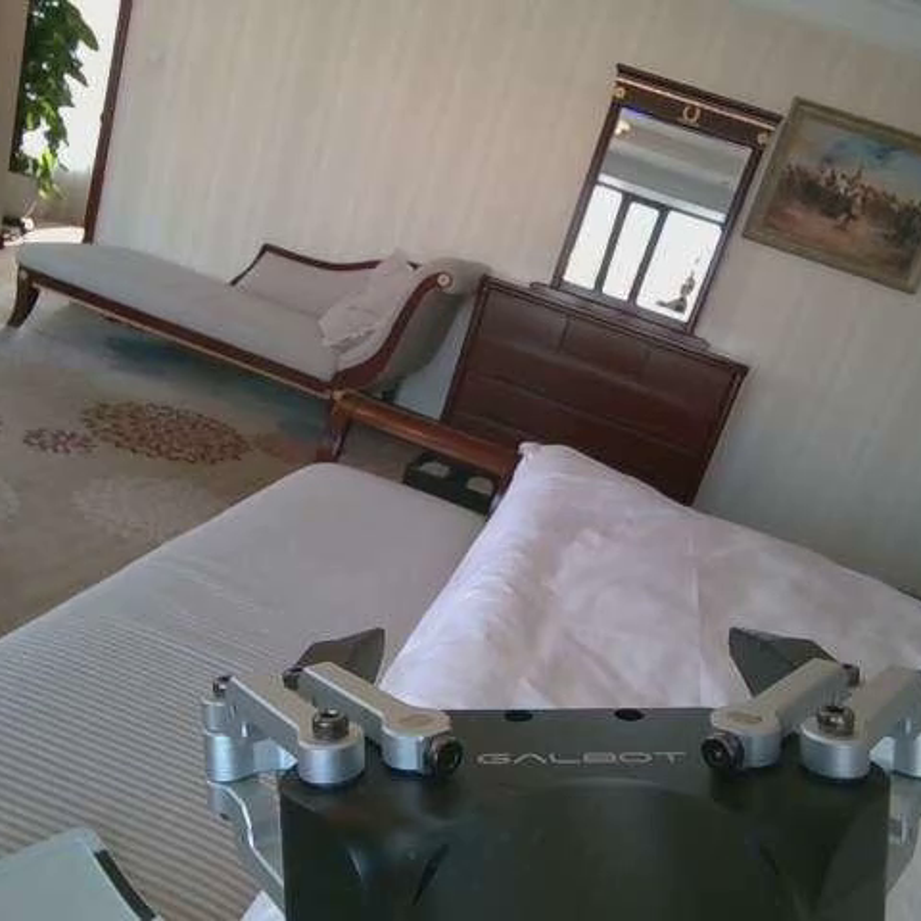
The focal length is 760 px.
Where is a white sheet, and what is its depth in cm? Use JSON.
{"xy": [597, 595], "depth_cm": 108.3}
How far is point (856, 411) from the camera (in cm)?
349.3
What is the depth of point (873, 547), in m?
3.613
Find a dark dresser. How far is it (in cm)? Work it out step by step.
Location: (563, 369)
Edges: (465, 345), (720, 429)
Apparent span = √((720 − 465)² + (429 − 345)²) = 268 px
True span ≈ 112.8 cm
Distance from the camera = focal length × true span / apparent span = 760 × 112.8 / 268 = 319.9 cm
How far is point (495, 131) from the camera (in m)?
3.458
